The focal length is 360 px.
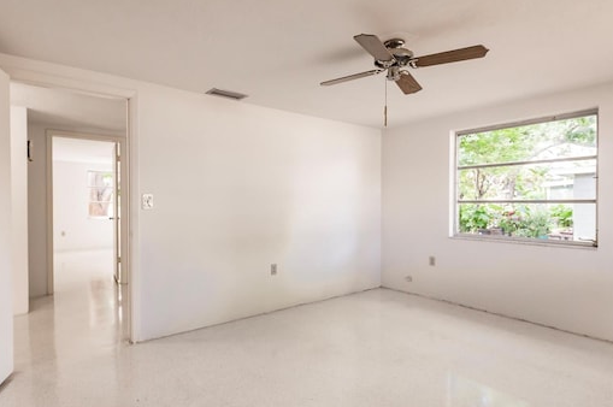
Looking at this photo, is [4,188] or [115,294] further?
[115,294]

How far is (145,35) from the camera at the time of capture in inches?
86.3

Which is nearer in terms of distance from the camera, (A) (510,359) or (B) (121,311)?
(A) (510,359)

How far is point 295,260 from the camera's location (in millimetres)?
4151

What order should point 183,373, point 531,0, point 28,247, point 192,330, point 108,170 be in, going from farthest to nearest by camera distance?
1. point 108,170
2. point 28,247
3. point 192,330
4. point 183,373
5. point 531,0

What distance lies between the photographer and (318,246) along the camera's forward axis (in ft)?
14.4

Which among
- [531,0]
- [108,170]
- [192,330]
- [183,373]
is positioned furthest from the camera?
[108,170]

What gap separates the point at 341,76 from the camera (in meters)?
2.95

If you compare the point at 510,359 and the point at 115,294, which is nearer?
the point at 510,359

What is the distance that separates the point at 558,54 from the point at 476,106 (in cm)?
132

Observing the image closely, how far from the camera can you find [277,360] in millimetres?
2700

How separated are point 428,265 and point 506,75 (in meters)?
2.40

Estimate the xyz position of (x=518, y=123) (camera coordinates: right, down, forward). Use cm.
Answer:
(218, -83, 391)

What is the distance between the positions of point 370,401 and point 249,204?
219 centimetres

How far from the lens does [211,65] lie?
2.67 m

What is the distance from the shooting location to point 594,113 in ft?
11.3

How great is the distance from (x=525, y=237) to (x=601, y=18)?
7.73 ft

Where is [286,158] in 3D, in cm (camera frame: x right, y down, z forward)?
(-24, -50, 404)

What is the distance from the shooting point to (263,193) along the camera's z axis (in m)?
3.84

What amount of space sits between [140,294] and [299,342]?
1416 mm

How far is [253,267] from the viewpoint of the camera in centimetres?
377

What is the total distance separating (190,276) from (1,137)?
70.0 inches

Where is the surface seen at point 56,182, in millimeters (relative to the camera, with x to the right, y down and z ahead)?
(-5932, -497, 8196)
